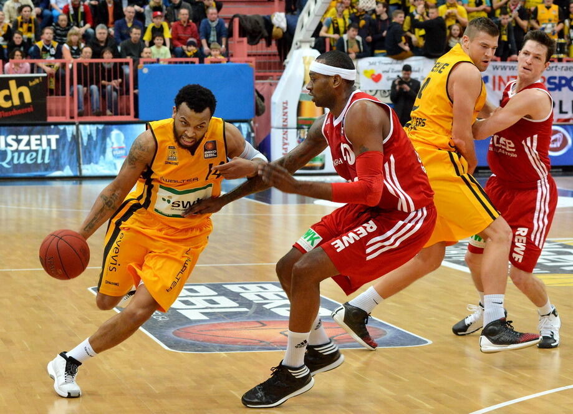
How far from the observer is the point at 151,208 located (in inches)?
211

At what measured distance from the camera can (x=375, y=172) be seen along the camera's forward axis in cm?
468

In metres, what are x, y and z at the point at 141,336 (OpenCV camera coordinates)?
(-1.03, 0.92, 6.35)

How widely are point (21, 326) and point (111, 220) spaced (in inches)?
63.5

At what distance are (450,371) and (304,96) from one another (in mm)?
13492

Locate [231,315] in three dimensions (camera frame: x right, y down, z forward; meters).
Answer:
(-0.44, 0.85, 7.03)

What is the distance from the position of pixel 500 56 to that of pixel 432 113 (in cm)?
1461

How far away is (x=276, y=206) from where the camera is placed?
14.1 m

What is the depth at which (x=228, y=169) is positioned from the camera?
485cm

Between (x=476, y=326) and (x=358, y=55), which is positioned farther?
(x=358, y=55)

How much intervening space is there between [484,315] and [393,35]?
13.7 m

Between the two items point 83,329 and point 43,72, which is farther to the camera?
point 43,72

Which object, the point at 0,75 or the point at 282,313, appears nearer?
the point at 282,313

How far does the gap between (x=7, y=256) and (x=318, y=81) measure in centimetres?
579

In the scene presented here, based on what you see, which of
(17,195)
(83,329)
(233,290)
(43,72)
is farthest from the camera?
(43,72)

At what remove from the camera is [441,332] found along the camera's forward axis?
6605 millimetres

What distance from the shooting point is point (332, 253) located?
484 centimetres

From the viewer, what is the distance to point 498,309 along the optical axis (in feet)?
19.4

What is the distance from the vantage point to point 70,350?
559cm

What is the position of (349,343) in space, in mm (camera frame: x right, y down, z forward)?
(442, 960, 6281)

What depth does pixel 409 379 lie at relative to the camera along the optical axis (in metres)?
5.39

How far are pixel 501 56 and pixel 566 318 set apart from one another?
13889 mm

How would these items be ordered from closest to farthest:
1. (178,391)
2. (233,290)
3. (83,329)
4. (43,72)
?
(178,391) → (83,329) → (233,290) → (43,72)
